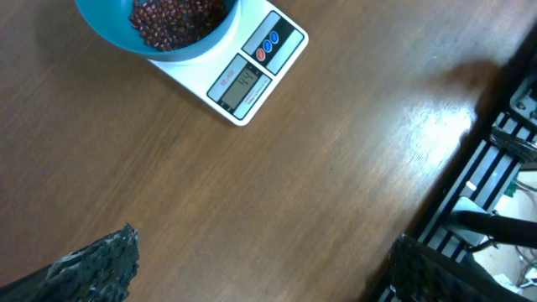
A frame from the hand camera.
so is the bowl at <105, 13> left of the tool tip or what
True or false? True.
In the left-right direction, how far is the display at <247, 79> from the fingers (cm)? Probably 2.8 centimetres to the left.
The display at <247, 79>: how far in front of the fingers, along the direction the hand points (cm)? Around 28.0 centimetres to go.
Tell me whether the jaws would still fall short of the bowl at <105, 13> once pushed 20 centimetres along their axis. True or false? True.
